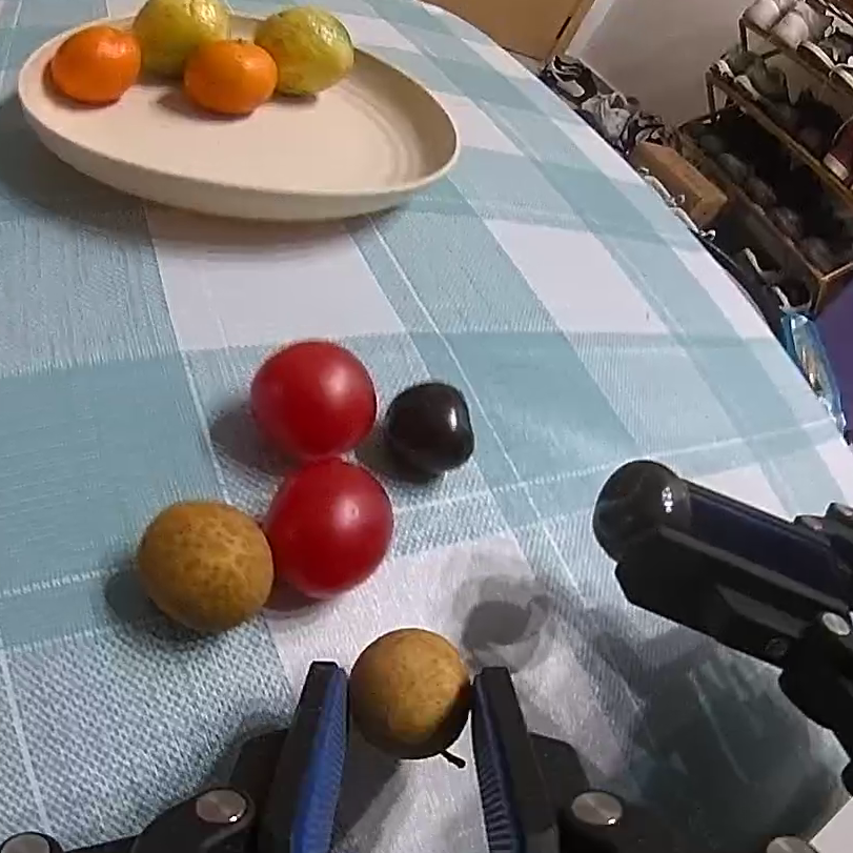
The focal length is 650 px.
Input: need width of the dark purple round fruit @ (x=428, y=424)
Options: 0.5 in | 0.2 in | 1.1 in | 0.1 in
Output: 1.1 in
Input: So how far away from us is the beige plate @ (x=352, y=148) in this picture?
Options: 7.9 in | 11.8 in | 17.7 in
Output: 11.8 in
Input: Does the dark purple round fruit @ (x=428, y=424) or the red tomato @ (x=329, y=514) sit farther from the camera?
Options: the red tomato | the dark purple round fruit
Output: the dark purple round fruit
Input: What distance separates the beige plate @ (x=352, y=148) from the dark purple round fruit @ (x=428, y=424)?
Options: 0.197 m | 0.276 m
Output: 0.197 m
